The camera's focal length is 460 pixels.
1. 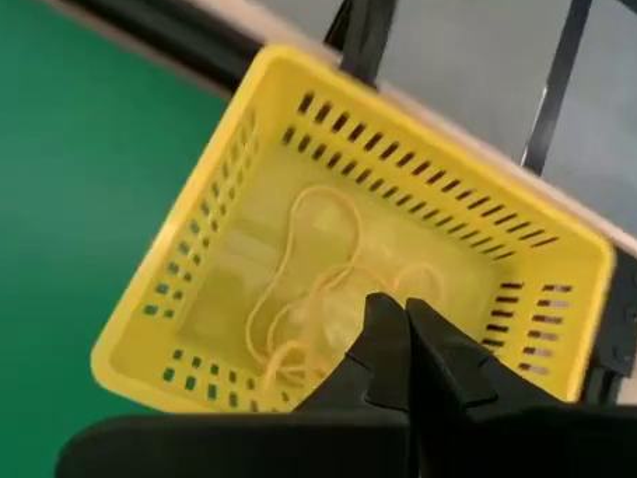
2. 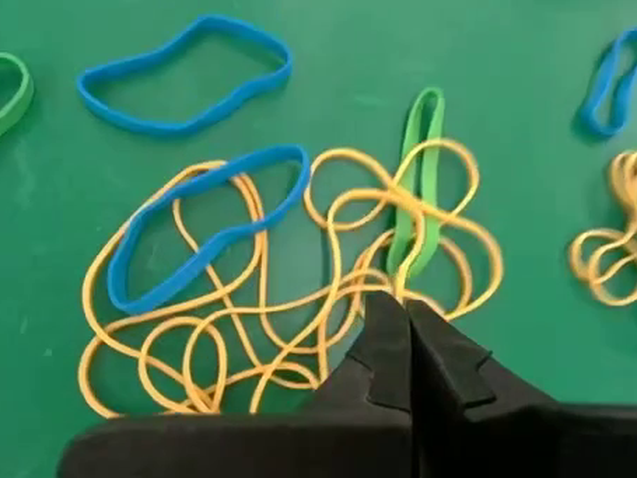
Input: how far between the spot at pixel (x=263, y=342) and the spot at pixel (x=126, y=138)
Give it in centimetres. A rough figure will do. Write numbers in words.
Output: eight centimetres
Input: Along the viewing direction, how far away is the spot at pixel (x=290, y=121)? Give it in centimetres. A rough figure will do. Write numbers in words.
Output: seventeen centimetres
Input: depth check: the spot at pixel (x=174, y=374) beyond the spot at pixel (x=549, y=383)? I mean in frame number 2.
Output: no
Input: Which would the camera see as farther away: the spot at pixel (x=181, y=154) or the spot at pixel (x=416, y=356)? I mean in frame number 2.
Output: the spot at pixel (x=181, y=154)
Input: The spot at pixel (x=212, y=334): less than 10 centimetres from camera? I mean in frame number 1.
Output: no
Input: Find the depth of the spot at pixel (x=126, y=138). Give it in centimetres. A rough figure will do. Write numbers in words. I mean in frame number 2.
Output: sixteen centimetres
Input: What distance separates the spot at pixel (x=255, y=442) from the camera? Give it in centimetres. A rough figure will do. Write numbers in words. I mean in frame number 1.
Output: three centimetres
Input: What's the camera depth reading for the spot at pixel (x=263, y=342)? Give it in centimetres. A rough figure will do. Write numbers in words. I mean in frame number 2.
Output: fifteen centimetres
